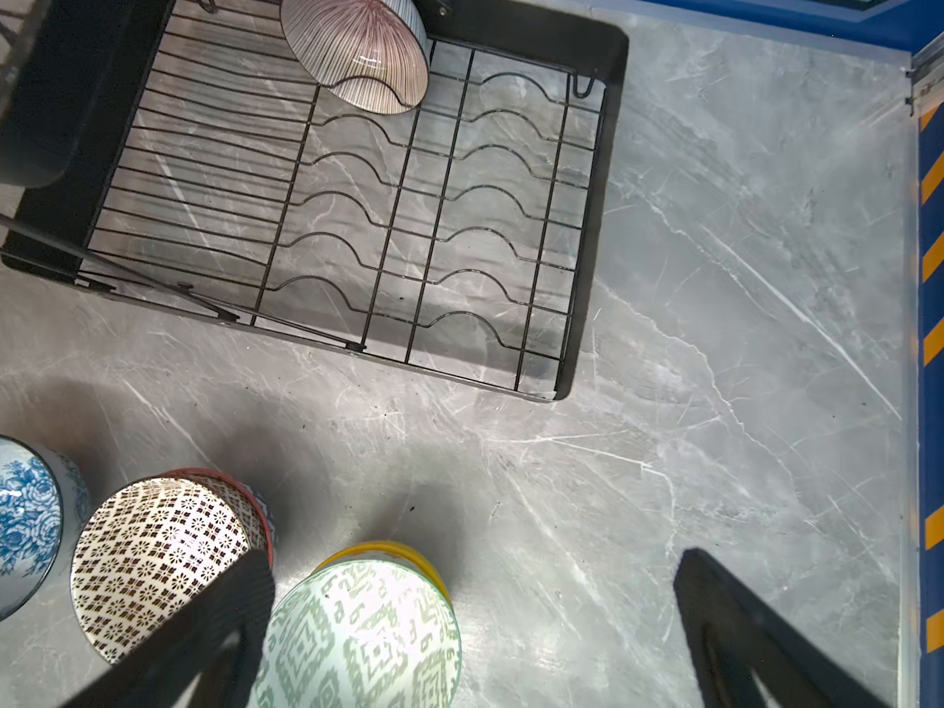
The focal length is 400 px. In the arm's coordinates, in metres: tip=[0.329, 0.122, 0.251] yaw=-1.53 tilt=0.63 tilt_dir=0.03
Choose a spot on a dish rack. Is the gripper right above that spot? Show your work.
Dish rack: at (256, 207)
Where the gripper would land: (474, 458)
Offset right in the picture: about -0.195 m
Offset up in the picture: about 0.204 m
Picture right, in the arm's axes = (cos(yaw), sin(yaw)) = (cos(-1.53), sin(-1.53)) = (0.041, -0.999)
Picture up, in the arm's axes = (-sin(yaw), cos(yaw)) = (0.999, 0.041)
Move = offset right * picture right + offset up * picture up = -0.195 * (0.041, -0.999) + 0.204 * (0.999, 0.041) = (0.196, 0.203) m
Goal = tip + move = (0.329, 0.122) + (0.196, 0.203) = (0.525, 0.325) m
Distance to move = sqrt(0.196^2 + 0.203^2) = 0.282 m
Lined up (within 0.02 m)? 0.282 >= 0.02, so no
